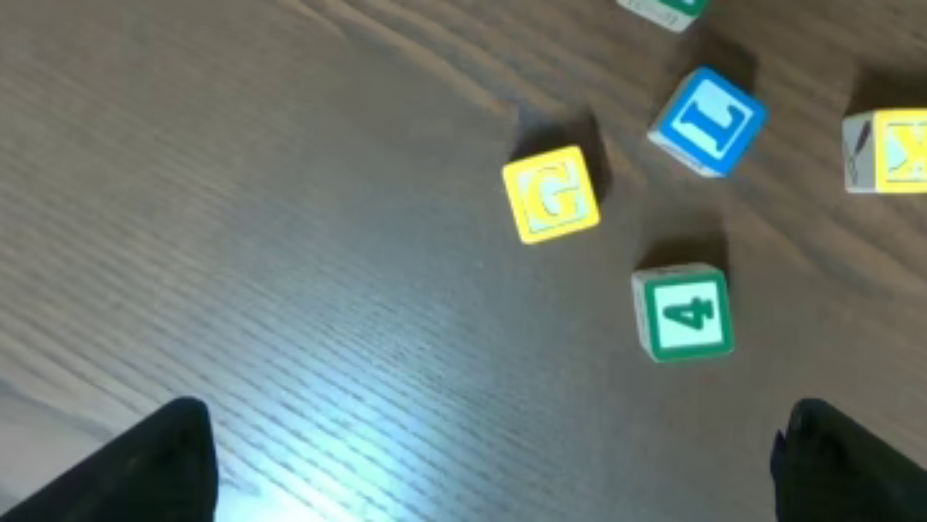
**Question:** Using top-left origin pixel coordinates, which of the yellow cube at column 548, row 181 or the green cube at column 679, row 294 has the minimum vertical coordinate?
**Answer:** The yellow cube.

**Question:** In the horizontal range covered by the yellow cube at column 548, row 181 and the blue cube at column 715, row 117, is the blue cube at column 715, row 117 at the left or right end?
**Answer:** Right.

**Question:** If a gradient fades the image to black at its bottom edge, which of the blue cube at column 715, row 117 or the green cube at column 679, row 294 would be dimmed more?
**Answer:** The green cube.

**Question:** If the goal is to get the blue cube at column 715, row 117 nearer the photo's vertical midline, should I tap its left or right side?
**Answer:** Right.

